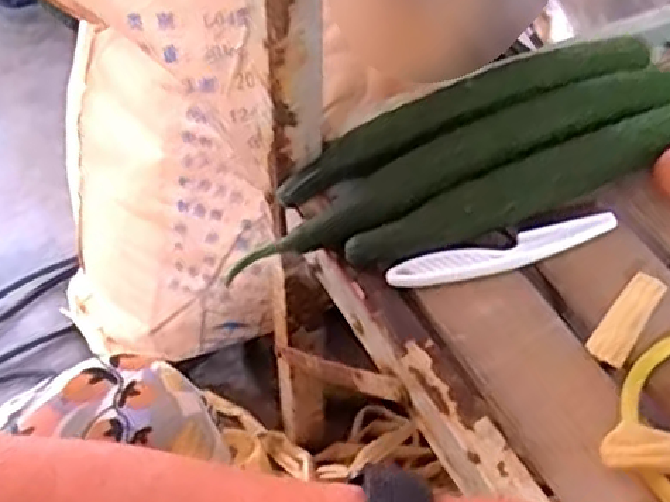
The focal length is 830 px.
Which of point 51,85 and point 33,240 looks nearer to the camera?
point 33,240

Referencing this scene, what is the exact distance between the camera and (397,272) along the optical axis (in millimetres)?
446

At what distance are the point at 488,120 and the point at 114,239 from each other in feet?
1.303

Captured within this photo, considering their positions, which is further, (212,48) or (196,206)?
(196,206)

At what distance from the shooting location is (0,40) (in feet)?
3.726

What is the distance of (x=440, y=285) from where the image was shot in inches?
17.55

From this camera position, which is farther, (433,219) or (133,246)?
(133,246)

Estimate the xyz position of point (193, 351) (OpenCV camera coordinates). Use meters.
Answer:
(-0.133, 0.095, 0.797)

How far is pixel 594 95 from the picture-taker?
50.1cm

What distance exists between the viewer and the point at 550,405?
401 millimetres

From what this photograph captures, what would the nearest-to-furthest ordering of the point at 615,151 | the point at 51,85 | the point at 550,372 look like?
the point at 550,372 → the point at 615,151 → the point at 51,85

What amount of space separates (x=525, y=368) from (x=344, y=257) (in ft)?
0.372

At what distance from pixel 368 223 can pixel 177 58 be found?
0.198 meters

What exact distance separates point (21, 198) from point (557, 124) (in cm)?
68.5

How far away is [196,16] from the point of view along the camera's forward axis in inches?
21.59

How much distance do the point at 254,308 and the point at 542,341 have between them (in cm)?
36.8

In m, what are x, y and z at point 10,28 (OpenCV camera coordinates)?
(-0.434, -0.298, 1.143)

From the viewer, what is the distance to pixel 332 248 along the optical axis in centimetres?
45.9

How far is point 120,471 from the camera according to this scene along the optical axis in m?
0.244

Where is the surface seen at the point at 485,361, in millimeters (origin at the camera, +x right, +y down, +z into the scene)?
(76, 56, 417)

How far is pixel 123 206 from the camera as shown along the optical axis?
71.5 cm

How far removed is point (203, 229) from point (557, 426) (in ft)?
1.251

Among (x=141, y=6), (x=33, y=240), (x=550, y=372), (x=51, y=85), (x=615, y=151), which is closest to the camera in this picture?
(x=550, y=372)
